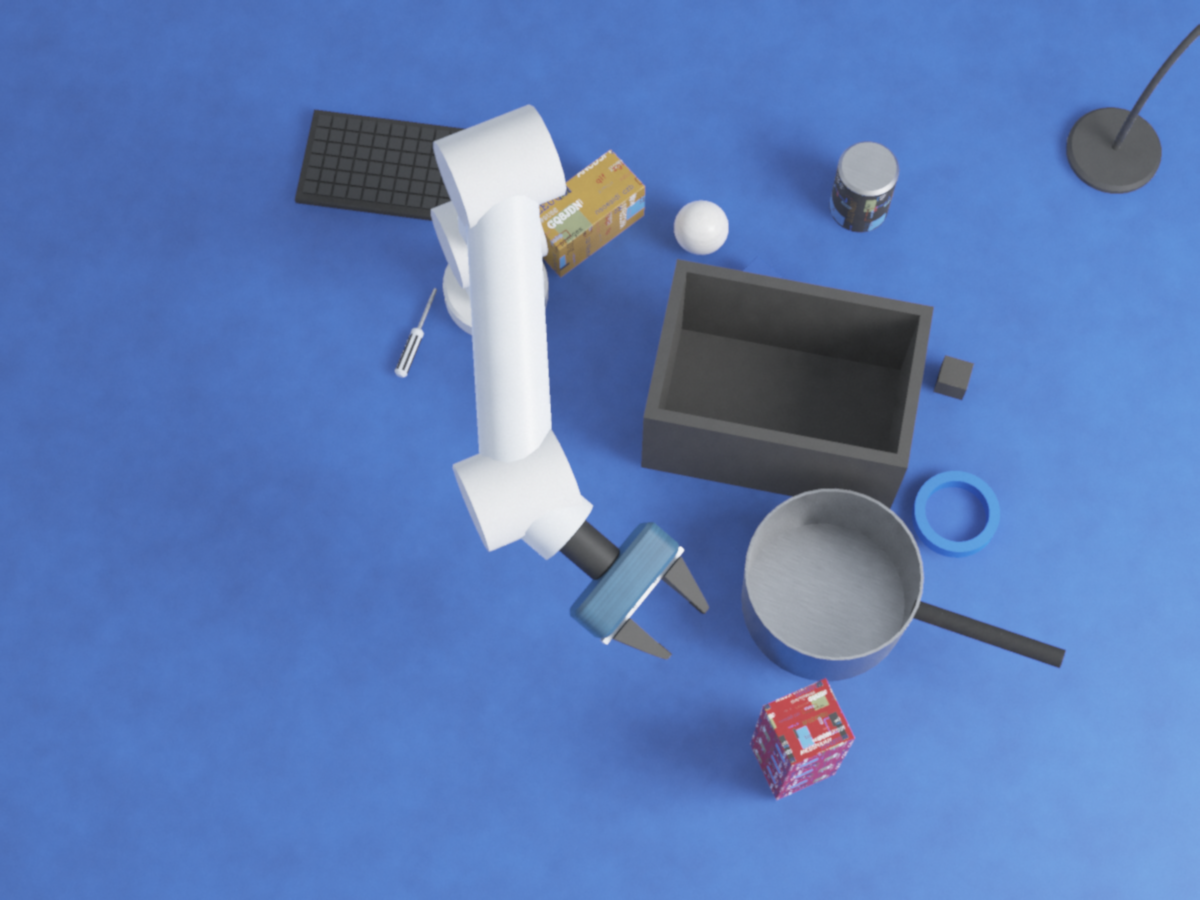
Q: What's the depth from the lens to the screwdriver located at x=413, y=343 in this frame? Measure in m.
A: Looks like 2.48m.
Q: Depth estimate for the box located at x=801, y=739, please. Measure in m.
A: The depth is 2.13m.
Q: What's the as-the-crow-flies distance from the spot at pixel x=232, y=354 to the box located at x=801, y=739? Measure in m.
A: My estimate is 0.87m.
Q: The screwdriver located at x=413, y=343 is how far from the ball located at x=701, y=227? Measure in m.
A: Somewhere around 0.38m.
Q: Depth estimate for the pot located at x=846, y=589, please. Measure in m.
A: 2.39m, roughly.
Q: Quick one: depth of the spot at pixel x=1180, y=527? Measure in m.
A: Looks like 2.42m.
